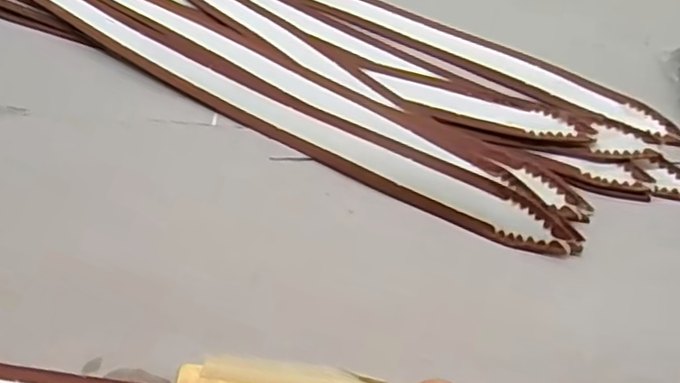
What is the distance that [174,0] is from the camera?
536 mm

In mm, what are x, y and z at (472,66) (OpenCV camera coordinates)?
(105, -101, 499)

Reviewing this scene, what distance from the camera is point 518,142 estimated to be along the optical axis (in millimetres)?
440

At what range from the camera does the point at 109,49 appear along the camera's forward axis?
495 millimetres

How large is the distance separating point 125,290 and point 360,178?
172 millimetres

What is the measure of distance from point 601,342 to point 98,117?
0.375 m

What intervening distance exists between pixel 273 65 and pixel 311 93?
0.045m

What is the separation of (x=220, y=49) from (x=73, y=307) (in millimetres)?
236

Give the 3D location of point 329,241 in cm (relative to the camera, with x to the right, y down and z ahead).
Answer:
(-0.8, 3.3, 41.5)

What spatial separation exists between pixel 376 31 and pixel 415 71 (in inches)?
2.37

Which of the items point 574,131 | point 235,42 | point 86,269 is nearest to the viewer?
point 86,269

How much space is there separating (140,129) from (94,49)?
10.0cm

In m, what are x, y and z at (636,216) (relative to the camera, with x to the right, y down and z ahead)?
(0.193, 0.016, 0.423)

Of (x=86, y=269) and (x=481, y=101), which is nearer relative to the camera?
(x=86, y=269)

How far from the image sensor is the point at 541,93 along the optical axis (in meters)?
0.478

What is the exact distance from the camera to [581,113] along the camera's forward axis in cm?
46.2

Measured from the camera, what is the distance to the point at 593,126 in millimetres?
447

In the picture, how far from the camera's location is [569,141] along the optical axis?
0.441 meters

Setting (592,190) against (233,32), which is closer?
(592,190)

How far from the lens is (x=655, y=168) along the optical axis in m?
0.438

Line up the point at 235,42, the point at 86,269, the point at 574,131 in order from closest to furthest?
the point at 86,269 < the point at 574,131 < the point at 235,42

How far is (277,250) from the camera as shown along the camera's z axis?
0.413 metres
